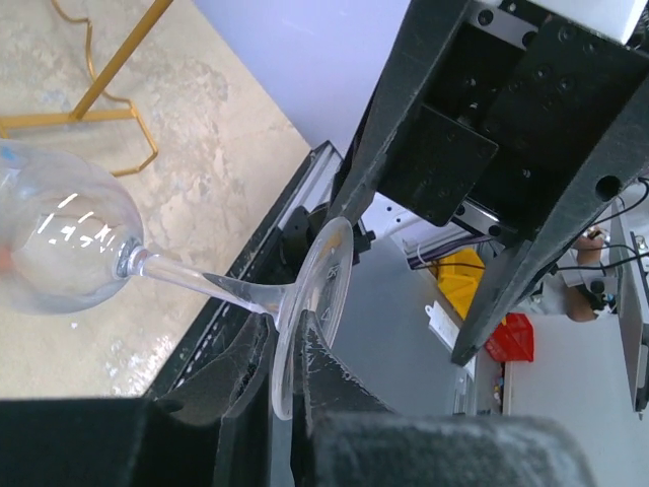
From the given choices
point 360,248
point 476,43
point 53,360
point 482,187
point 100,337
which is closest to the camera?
point 476,43

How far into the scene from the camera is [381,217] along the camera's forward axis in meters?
0.549

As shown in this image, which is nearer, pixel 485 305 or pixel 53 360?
pixel 485 305

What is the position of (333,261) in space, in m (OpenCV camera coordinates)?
(0.003, 0.007, 0.166)

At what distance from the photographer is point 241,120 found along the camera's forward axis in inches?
27.59

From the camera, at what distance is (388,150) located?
175mm

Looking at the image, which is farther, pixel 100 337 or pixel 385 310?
pixel 385 310

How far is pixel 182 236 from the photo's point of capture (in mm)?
536

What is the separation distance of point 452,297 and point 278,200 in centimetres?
48.6

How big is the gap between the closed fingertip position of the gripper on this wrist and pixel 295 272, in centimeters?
49.9

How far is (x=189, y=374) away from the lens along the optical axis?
18.76 inches

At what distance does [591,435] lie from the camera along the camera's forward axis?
2.230 meters

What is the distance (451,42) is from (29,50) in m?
0.500

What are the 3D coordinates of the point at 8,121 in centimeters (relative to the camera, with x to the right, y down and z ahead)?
(-32.0, -12.4, 42.6)

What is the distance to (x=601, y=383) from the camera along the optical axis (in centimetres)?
245.9

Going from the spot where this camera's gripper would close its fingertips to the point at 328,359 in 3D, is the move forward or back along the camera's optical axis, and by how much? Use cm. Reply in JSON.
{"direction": "back", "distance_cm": 5.0}

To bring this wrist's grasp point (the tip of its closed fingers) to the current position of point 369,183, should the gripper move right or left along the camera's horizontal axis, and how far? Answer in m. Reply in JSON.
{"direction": "right", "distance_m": 0.030}

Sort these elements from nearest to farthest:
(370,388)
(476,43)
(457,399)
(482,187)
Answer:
(476,43)
(482,187)
(370,388)
(457,399)

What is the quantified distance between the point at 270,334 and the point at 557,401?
2.886 meters

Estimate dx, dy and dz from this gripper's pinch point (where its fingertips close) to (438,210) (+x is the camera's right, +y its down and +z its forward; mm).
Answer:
(68, -42, 67)

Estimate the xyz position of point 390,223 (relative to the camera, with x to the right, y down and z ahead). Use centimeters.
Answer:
(8.3, -2.5, 55.5)

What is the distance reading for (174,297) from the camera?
501mm

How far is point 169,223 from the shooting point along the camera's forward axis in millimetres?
529

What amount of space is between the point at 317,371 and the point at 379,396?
2.098 feet

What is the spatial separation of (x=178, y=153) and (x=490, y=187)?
1.536 feet

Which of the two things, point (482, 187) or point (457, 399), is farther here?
point (457, 399)

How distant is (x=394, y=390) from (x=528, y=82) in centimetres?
62.8
